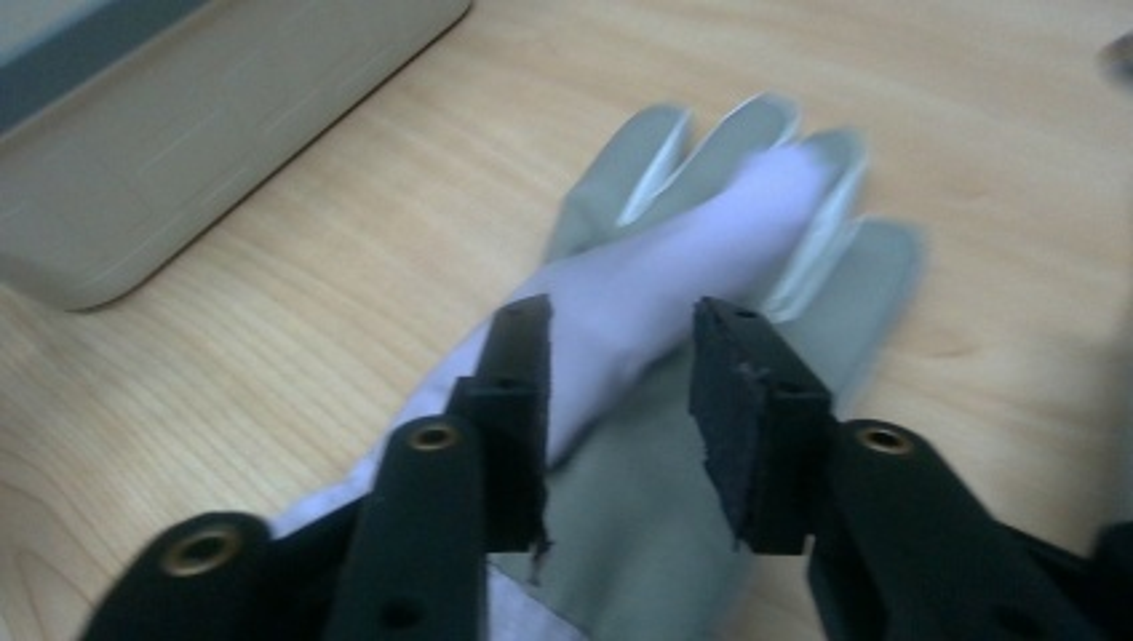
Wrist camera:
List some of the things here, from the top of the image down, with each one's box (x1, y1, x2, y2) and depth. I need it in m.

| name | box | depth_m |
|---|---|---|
| beige plastic bin | [0, 0, 470, 310] | 0.195 |
| gray and purple glove | [273, 96, 876, 641] | 0.207 |

